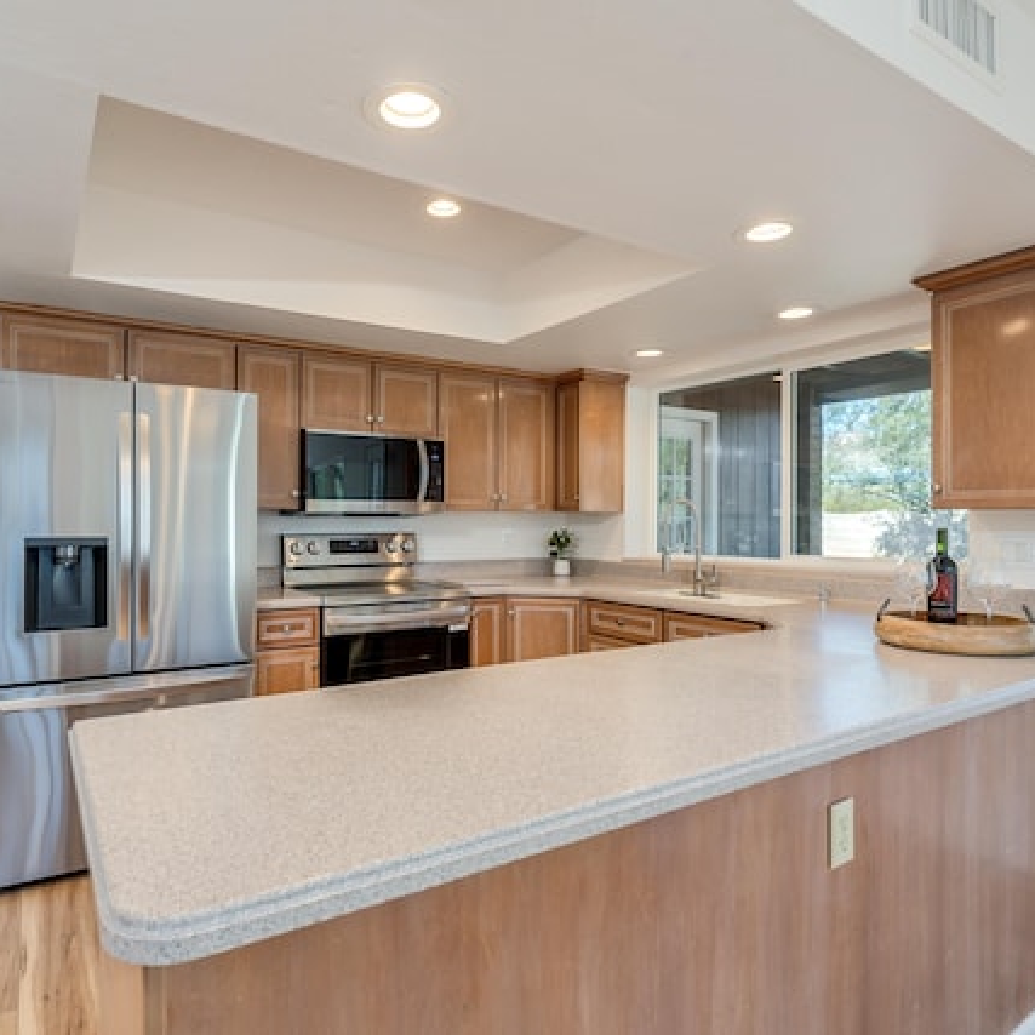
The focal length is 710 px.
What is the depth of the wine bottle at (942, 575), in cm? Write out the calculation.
Opposite edges: (942, 527), (942, 622)
Physical size ≈ 27.7 cm
Size in pixels = 622 - 527 = 95 px
Depth = focal length * physical size / size in pixels = 710 * 27.7 / 95 = 207.0 cm
